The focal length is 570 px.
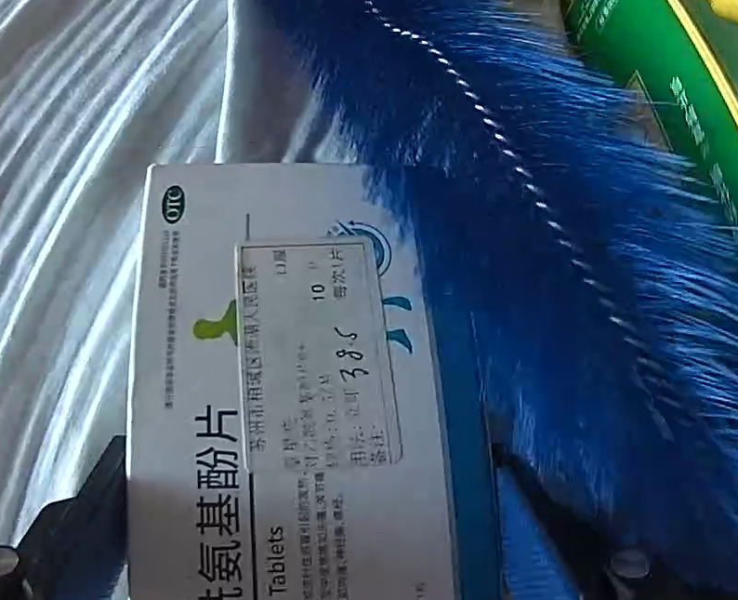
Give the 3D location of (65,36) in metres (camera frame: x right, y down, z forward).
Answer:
(-0.102, -0.091, 0.161)

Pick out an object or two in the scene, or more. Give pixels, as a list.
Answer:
- blue feathery brush [495, 192]

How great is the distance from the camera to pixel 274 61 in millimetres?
157

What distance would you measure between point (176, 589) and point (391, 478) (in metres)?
0.044

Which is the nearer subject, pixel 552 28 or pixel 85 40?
pixel 85 40

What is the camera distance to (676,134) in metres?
0.130

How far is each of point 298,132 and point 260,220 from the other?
0.039 meters

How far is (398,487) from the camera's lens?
102 millimetres

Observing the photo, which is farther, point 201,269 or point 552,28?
point 552,28

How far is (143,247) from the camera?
0.115 m

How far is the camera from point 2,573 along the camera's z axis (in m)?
0.062

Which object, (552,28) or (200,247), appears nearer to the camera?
(200,247)

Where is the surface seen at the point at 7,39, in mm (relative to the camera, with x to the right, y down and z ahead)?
(-127, -95, 159)

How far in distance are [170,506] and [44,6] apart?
0.185 metres

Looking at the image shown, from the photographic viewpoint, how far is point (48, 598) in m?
0.061

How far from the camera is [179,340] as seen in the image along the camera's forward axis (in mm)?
108

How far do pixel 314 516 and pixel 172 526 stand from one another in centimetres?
2.6

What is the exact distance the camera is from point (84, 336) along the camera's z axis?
0.121 m
